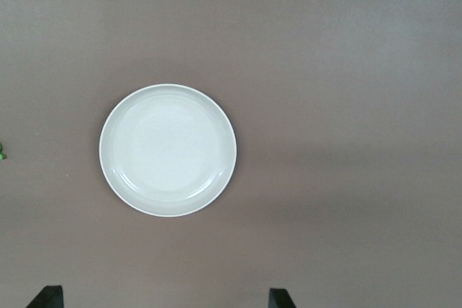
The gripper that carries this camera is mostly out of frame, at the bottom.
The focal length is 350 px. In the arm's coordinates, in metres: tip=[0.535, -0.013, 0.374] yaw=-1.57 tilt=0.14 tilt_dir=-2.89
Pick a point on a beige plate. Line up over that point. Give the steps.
Beige plate: pixel (166, 149)
Spot straight below the gripper: (173, 147)
Offset right in the picture ≈ -0.010 m
Offset up in the picture ≈ -0.002 m
Picture right, in the arm's axes = (cos(yaw), sin(yaw)) = (cos(-1.57), sin(-1.57)) = (0.001, -1.000)
Picture up, in the arm's axes = (-sin(yaw), cos(yaw)) = (1.000, 0.001)
Move = offset right · picture right + offset up · picture up = -0.010 · (0.001, -1.000) + (-0.002) · (1.000, 0.001) = (-0.002, 0.010) m
Goal = tip + move = (0.535, -0.013) + (-0.002, 0.010) = (0.533, -0.003) m
Length of the move = √((-0.002)² + 0.010²) = 0.010 m
Lined up to begin with (within 0.02 m)? 0.010 < 0.02, so yes
